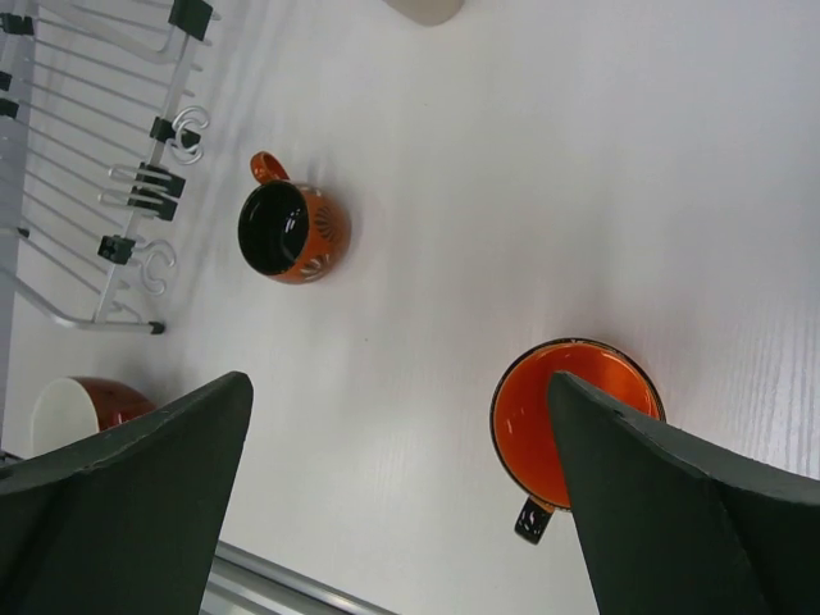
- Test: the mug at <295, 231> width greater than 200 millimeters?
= No.
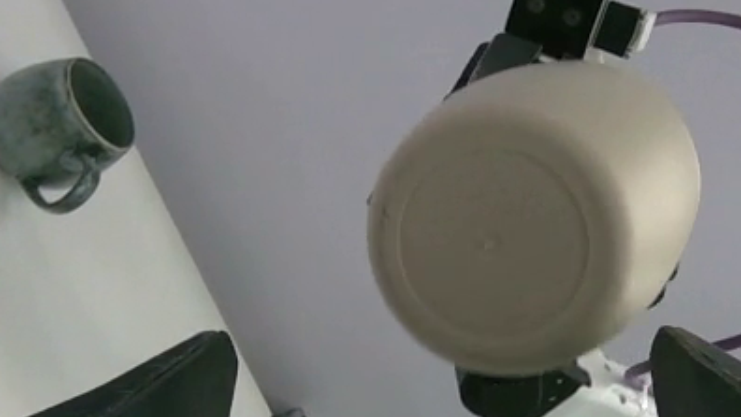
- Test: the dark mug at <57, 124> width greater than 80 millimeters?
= Yes.
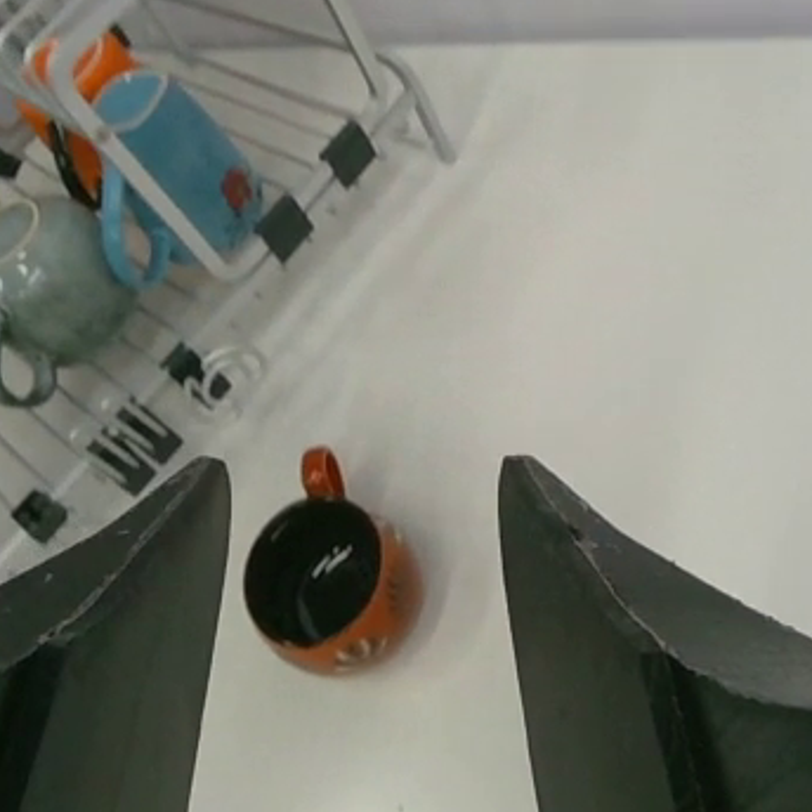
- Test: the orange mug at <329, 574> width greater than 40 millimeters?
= Yes.
